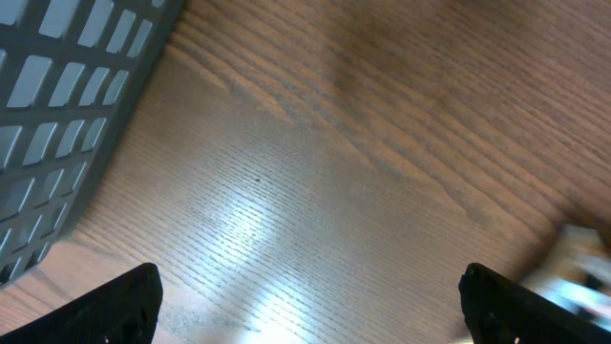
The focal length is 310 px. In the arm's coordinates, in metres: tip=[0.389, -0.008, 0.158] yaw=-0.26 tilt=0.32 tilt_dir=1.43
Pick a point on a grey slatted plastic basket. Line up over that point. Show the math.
Grey slatted plastic basket: at (81, 46)
Spot straight below the gripper: (313, 185)
Offset right in the picture ≈ -0.116 m
Offset up in the picture ≈ 0.087 m
Picture right, in the arm's axes = (cos(yaw), sin(yaw)) = (cos(-0.26), sin(-0.26)) = (0.966, -0.257)
Picture up, in the arm's axes = (-sin(yaw), cos(yaw)) = (0.257, 0.966)
Move = offset right * picture right + offset up * picture up = -0.116 * (0.966, -0.257) + 0.087 * (0.257, 0.966) = (-0.090, 0.114) m
New position = tip + move = (0.389, -0.008) + (-0.090, 0.114) = (0.299, 0.106) m
Distance to move = sqrt((-0.090)^2 + 0.114^2) = 0.145 m
Lined up to begin with (within 0.02 m)? 0.145 >= 0.02, so no
